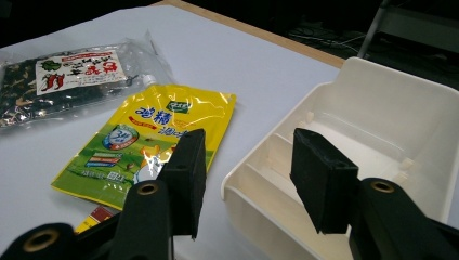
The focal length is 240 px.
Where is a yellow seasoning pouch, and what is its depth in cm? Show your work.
Location: (121, 158)
Edges: (52, 185), (234, 103)
Apparent span = sqrt((234 - 52)^2 + (185 - 103)^2) = 200 px
Actual span: about 23.5 cm
Depth = focal length * actual span / apparent span = 240 * 23.5 / 200 = 28.2 cm
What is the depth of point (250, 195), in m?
0.234
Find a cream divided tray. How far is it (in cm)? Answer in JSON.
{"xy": [383, 113], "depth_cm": 28.8}
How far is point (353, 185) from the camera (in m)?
0.070
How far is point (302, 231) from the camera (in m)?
0.211
